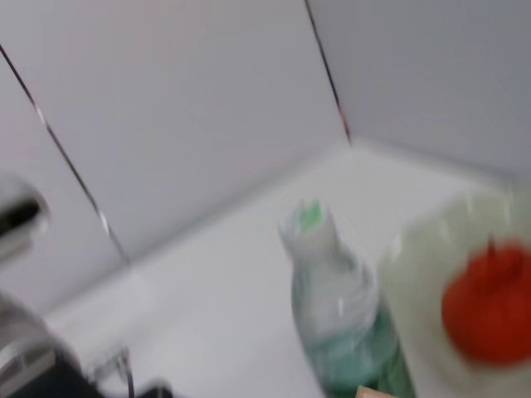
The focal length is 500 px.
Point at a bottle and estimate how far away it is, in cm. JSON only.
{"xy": [342, 322], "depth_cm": 29.7}
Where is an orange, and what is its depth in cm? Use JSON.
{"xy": [489, 303], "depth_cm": 36.7}
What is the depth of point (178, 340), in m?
0.56
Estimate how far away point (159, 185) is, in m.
0.76
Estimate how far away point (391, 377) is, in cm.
31.3
